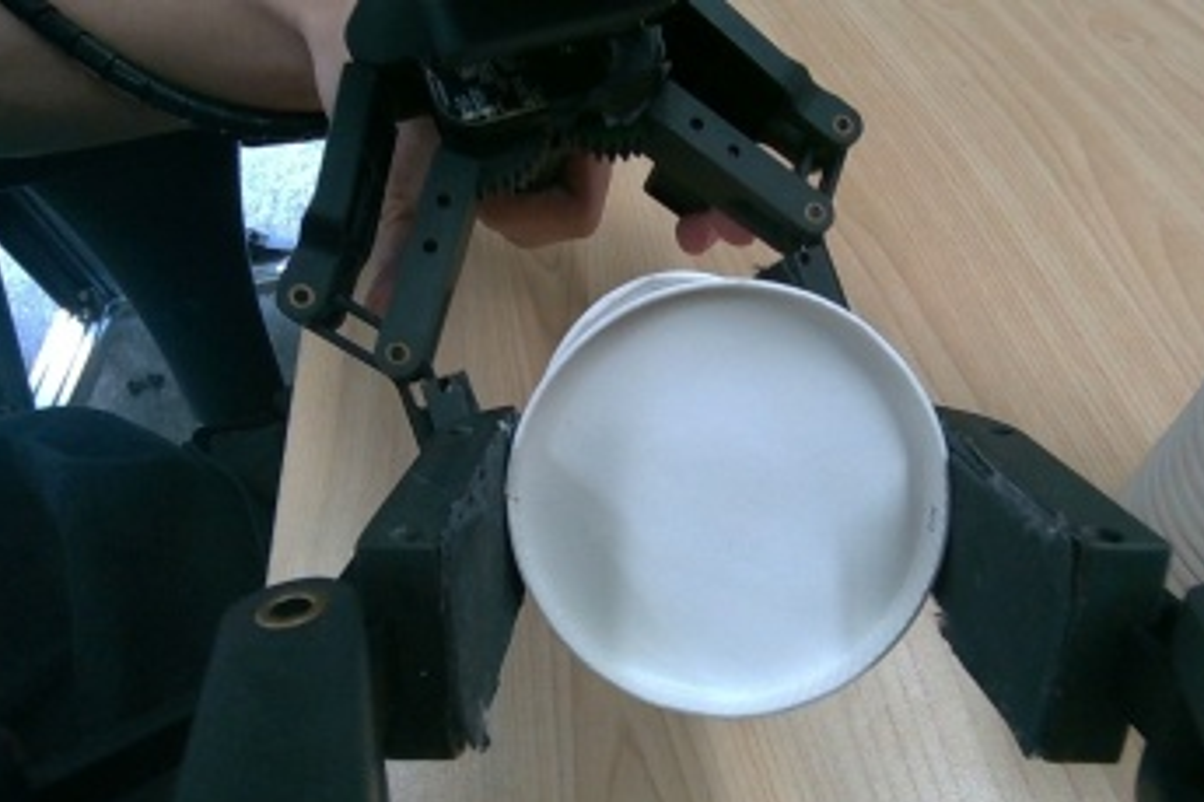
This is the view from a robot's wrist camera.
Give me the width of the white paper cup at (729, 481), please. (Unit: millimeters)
About 52 mm
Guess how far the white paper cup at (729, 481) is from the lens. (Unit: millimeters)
About 91 mm
